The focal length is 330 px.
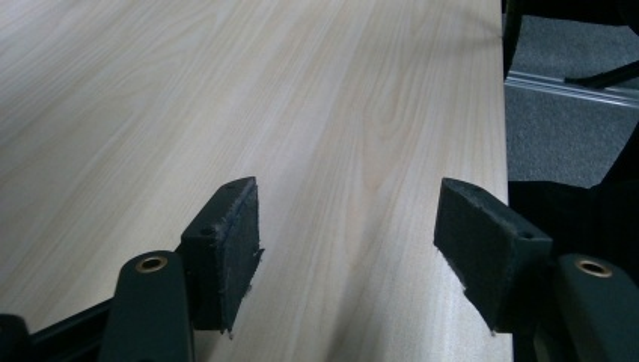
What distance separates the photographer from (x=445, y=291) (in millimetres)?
142

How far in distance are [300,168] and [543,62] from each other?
1553mm

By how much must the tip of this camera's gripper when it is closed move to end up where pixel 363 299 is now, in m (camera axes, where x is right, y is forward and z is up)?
(0.009, 0.027, -0.043)

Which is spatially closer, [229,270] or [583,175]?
[229,270]

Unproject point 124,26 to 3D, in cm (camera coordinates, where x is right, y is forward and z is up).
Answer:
(-16.3, 27.1, 12.9)

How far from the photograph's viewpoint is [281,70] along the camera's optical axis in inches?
9.22

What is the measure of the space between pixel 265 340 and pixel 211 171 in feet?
0.309

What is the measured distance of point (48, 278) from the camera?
14.8 cm

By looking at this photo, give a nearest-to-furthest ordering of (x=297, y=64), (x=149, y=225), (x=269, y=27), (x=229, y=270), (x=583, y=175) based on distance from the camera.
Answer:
1. (x=229, y=270)
2. (x=149, y=225)
3. (x=297, y=64)
4. (x=269, y=27)
5. (x=583, y=175)

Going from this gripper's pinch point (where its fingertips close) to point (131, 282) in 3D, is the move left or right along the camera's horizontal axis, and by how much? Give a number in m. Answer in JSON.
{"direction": "left", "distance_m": 0.044}

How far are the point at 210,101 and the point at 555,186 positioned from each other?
27.2 centimetres

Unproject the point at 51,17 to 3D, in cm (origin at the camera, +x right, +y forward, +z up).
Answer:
(-23.1, 28.0, 14.1)

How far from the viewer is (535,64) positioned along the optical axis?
1328mm

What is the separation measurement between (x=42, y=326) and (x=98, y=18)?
0.840ft

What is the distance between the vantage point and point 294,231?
16.0cm

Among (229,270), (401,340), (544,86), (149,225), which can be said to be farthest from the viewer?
(544,86)

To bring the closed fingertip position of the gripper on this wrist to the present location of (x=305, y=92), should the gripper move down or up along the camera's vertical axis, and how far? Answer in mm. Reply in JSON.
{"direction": "up", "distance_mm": 67}

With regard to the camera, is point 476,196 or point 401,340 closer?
point 476,196

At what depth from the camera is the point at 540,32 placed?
1.455 metres

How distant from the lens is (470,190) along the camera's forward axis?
0.092 m

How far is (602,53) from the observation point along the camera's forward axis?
1.367m

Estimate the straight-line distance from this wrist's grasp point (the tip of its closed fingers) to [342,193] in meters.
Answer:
0.059

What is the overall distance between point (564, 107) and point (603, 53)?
0.460 m

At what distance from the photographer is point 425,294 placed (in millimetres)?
141

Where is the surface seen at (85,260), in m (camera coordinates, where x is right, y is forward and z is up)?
(-0.111, 0.153, -0.037)

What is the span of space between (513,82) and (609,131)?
1.166 feet
